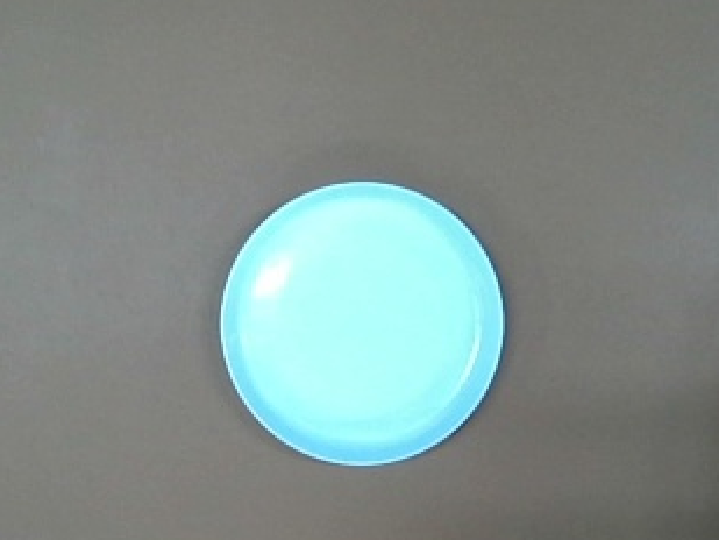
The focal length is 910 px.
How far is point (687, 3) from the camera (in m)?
0.59
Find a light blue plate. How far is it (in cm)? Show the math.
Position in the image: (364, 324)
Endpoints: (262, 423), (461, 223)
Size in pixels = √((461 - 262)² + (423 - 223)²) = 282 px
Actual size ≈ 18.5 cm
Depth = focal length · actual size / size in pixels = 910 · 18.5 / 282 = 59.7 cm
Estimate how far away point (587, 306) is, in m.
0.61
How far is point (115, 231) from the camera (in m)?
0.61
